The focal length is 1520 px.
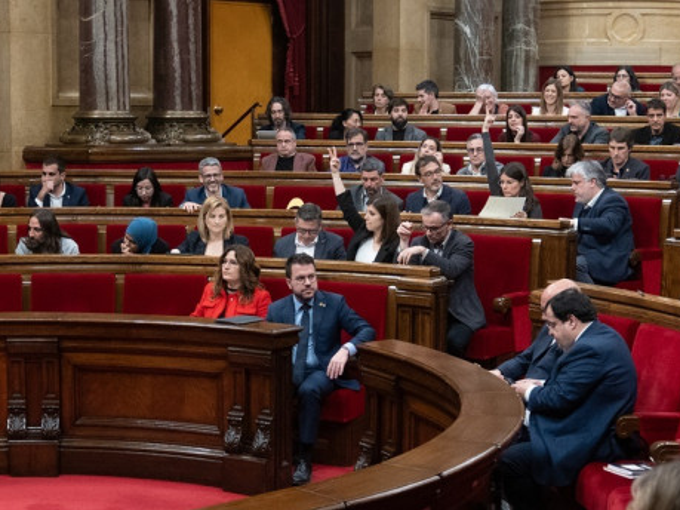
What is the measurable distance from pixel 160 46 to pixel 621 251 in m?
5.26

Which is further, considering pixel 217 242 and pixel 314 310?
pixel 217 242

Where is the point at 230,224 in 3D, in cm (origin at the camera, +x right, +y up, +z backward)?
(-57, 16, -789)

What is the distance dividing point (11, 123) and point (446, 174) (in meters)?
4.51

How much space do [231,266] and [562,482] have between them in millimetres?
2096

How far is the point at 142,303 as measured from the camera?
282 inches

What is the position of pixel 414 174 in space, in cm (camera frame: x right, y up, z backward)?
(48, 52, -984)

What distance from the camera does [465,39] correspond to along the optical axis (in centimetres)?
1517

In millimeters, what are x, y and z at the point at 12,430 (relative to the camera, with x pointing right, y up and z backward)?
(-1355, -726, -6236)

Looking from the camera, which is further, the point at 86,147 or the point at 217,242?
the point at 86,147

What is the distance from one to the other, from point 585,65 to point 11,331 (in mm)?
11022

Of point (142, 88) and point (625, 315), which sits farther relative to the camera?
point (142, 88)

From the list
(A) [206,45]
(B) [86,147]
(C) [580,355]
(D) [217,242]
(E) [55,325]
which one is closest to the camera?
(C) [580,355]

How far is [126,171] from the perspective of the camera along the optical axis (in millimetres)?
11229

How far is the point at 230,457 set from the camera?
611 centimetres

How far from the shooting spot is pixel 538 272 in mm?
7787

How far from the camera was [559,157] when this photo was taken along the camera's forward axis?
31.1ft

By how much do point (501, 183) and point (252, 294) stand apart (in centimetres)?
224

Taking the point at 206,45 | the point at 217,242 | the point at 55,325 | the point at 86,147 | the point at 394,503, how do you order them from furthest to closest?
the point at 206,45
the point at 86,147
the point at 217,242
the point at 55,325
the point at 394,503

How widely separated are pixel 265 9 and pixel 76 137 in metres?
4.61

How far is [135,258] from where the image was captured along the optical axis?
284 inches

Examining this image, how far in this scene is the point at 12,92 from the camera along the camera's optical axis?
491 inches

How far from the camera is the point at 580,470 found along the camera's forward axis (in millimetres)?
4981
